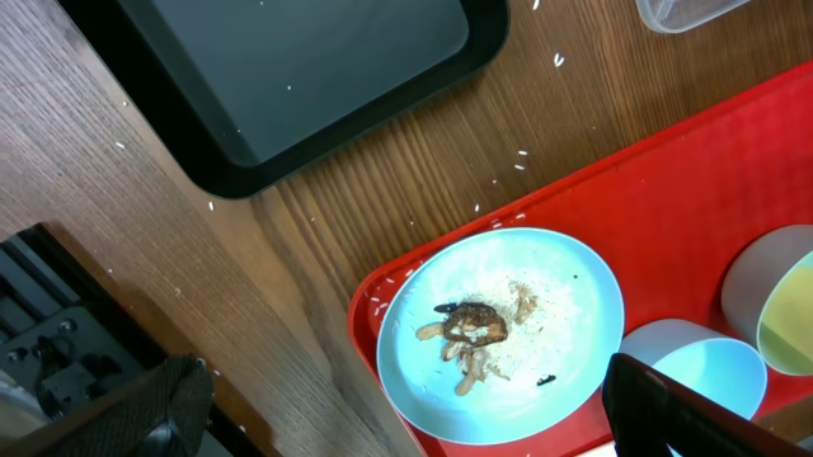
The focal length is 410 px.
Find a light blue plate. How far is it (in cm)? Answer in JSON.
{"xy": [492, 417], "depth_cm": 33.5}
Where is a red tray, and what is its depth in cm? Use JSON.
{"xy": [673, 203], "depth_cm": 30.2}
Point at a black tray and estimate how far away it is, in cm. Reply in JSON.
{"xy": [233, 166], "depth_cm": 25.0}
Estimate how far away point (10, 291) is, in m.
0.25
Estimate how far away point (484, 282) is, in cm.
29.4
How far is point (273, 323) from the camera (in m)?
0.30
